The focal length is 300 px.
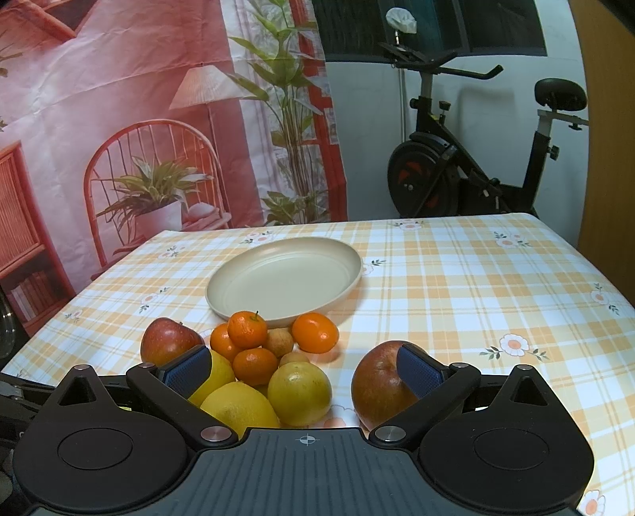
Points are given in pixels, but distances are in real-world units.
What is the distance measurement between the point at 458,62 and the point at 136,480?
167.3cm

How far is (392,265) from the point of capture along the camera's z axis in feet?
1.25

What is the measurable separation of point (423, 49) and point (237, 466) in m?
1.98

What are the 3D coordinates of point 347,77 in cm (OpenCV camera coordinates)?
(22.7, -105.2, 129.2)

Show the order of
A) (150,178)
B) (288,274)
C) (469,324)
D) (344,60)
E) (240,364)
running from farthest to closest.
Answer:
(344,60)
(150,178)
(288,274)
(469,324)
(240,364)

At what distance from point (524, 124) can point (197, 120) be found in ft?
4.28

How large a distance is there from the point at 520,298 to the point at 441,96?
4.785 feet

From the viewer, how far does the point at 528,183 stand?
809 millimetres

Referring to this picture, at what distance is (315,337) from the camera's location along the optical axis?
25.4cm

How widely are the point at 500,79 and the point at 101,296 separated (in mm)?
1624

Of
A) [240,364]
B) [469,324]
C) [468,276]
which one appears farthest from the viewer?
[468,276]

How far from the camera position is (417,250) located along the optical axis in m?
0.40

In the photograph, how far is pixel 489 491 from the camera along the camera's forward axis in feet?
0.11

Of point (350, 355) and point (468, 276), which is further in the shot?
point (468, 276)

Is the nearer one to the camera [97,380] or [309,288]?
[97,380]

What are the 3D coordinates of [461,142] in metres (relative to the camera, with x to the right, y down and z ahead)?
(0.820, -0.703, 1.268)

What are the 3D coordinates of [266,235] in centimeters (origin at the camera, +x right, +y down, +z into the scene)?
(-7.0, -8.0, 55.8)

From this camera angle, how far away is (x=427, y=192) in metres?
1.28

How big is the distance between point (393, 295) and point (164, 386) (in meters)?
0.29

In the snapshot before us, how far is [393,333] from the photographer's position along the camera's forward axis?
0.888 feet

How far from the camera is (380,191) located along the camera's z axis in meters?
1.63

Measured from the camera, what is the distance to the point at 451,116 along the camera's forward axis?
124.9 centimetres

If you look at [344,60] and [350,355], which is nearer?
[350,355]
